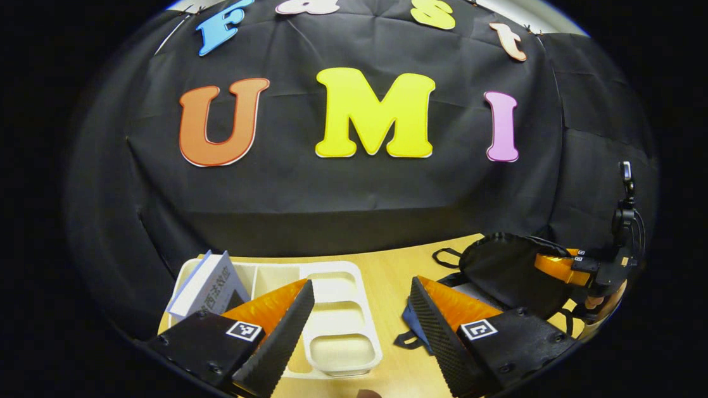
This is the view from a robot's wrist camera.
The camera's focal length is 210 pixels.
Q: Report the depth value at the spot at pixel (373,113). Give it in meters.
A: The estimated depth of the spot at pixel (373,113) from the camera is 0.497 meters.
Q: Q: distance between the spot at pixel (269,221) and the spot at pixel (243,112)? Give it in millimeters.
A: The spot at pixel (269,221) and the spot at pixel (243,112) sit about 358 millimeters from each other.
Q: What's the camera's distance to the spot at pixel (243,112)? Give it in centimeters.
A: The depth of the spot at pixel (243,112) is 43.6 centimeters.
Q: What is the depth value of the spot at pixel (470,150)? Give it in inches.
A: From where the picture was taken, the spot at pixel (470,150) is about 22.0 inches away.
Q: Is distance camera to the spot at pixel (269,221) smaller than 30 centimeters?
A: no
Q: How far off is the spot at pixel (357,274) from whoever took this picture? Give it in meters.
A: The spot at pixel (357,274) has a depth from the camera of 0.305 meters.
